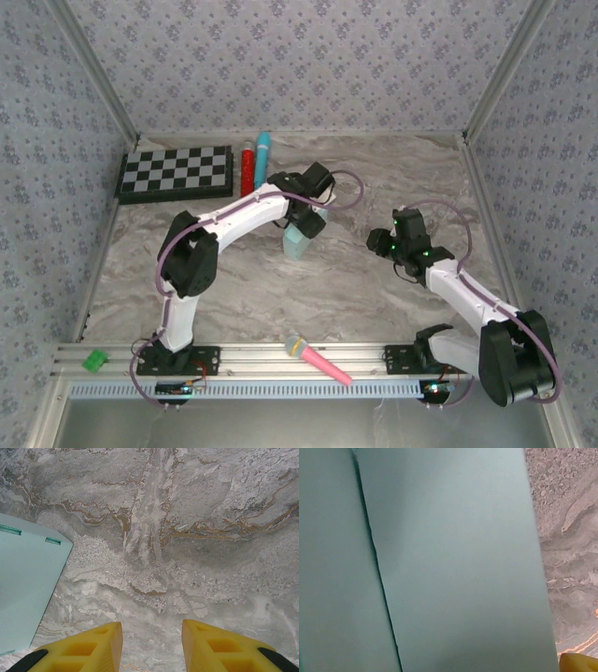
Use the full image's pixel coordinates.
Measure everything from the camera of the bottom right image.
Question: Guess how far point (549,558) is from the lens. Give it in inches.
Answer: Looks like 6.5 in.

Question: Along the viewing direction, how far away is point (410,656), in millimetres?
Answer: 72 mm, roughly.

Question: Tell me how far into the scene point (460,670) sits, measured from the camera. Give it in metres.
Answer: The depth is 0.072 m.

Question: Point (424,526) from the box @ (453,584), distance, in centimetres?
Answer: About 1.5 cm, straight-line.

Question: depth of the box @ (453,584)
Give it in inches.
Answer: The camera is 2.7 in from the box @ (453,584).

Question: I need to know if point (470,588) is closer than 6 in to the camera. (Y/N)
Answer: Y

